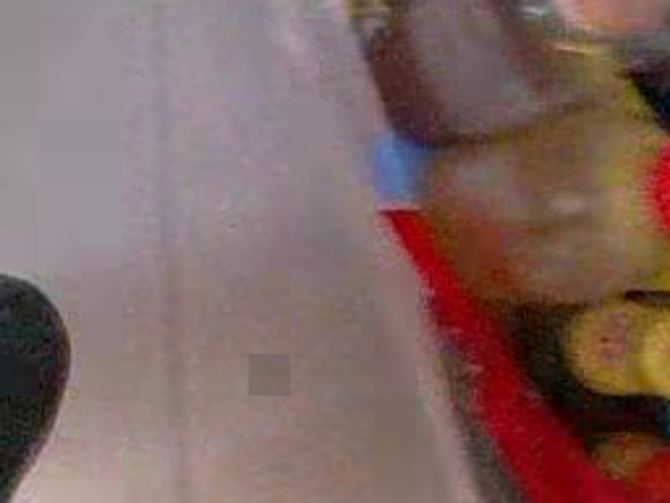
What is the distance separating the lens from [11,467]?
93 mm

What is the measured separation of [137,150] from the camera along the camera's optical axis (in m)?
0.63

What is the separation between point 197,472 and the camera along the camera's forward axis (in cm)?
64.6

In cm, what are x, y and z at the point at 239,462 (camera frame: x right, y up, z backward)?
(-5.9, -13.0, -65.2)

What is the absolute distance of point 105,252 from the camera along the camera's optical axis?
2.057 feet

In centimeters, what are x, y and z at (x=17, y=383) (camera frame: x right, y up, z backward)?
(-2.8, -1.2, -9.3)

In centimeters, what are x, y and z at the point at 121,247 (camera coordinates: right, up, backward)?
(-12.9, 0.2, -63.0)

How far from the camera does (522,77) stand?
0.37 meters

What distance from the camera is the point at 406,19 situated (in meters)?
0.40

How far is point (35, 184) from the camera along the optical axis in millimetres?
616

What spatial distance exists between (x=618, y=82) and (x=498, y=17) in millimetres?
47

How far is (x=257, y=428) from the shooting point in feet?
2.15

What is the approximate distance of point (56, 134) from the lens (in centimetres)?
61.9
